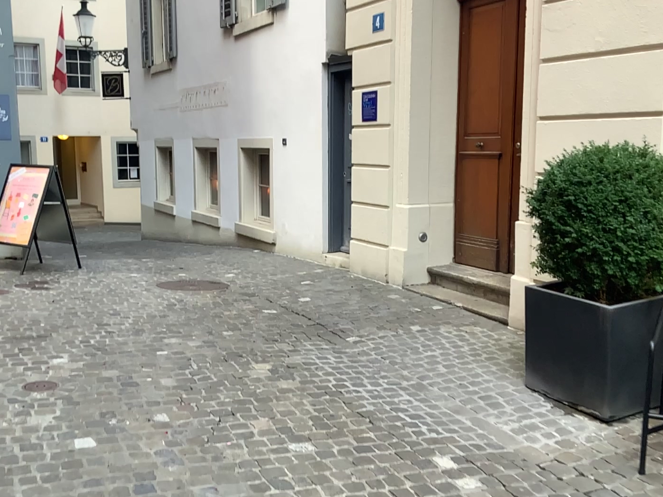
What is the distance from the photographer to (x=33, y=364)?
4.13m

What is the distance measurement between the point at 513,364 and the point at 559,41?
209cm

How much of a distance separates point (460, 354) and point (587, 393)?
3.39 ft

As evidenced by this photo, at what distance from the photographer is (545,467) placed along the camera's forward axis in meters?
3.37

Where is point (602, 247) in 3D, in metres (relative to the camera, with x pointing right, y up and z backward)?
(1.37, 0.00, -3.90)

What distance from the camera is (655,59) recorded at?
438 centimetres

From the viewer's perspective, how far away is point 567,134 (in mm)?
4952

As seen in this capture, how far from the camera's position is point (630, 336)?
153 inches

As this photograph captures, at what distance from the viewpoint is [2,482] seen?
281 cm

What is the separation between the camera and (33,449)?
10.2 feet

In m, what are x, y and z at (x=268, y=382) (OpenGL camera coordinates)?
(-0.35, -0.74, -4.16)

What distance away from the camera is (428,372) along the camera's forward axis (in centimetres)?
454

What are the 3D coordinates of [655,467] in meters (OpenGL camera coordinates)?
(1.43, -0.97, -3.43)

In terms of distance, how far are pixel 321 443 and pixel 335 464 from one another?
0.21 metres

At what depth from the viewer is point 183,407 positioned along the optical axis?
3.70 meters
